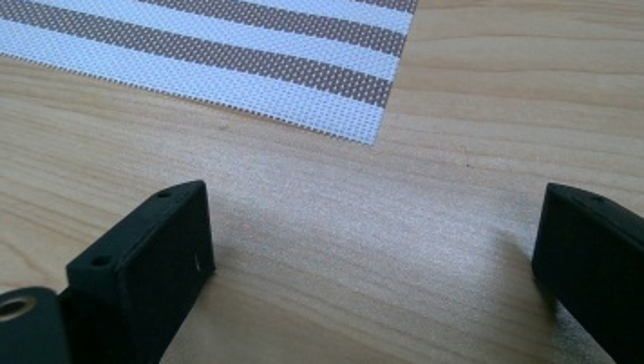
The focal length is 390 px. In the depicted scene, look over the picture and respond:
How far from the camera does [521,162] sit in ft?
0.370

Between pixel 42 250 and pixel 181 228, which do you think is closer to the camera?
pixel 181 228

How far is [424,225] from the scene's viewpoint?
0.105 m

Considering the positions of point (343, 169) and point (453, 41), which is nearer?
point (343, 169)

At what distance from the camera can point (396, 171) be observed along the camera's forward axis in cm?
11.3

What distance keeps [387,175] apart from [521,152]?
0.135ft

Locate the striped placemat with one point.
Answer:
(226,31)

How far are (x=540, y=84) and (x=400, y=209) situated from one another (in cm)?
6.7

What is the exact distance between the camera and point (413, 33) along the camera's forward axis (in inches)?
5.45

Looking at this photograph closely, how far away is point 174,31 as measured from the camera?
0.466 feet

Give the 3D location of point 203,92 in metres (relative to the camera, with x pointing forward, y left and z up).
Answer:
(0.128, 0.038, 0.029)

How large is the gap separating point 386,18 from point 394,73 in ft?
0.086

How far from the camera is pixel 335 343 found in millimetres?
92

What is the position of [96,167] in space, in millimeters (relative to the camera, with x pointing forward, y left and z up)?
(117, 66, 4)

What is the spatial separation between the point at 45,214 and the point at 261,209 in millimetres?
59

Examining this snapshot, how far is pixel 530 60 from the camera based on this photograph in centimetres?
13.1

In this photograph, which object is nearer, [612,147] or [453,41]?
[612,147]

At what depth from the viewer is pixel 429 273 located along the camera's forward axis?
0.099 meters
